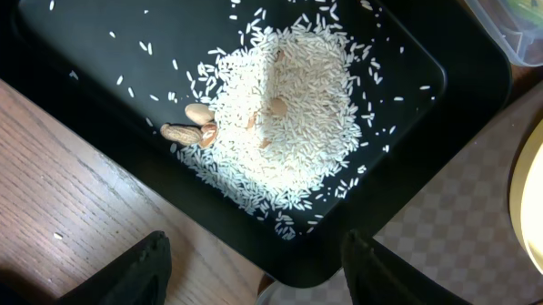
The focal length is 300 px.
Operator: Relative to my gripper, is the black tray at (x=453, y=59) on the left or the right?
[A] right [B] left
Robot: [A] right
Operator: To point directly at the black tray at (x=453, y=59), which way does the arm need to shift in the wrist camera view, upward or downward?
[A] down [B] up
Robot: [B] up
